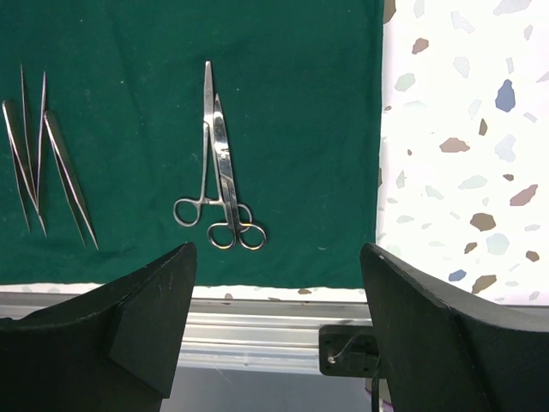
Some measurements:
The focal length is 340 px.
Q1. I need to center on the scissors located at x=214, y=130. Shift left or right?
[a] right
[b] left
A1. b

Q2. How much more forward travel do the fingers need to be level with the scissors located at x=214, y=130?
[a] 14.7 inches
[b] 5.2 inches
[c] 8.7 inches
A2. b

